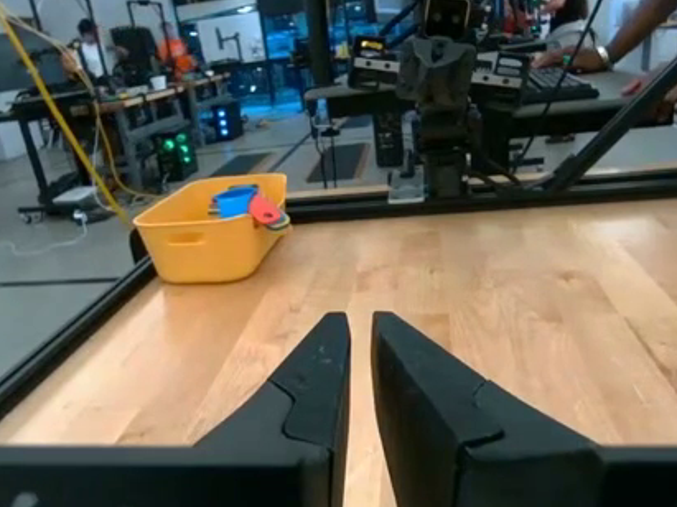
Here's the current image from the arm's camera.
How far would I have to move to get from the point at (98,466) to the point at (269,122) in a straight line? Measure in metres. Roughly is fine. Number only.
5.55
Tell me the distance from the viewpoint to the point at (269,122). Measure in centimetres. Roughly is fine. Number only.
538
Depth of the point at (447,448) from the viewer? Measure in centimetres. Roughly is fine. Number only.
7
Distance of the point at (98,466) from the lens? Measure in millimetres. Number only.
35
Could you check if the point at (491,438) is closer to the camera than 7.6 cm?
Yep.
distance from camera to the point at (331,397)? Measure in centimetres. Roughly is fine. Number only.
7
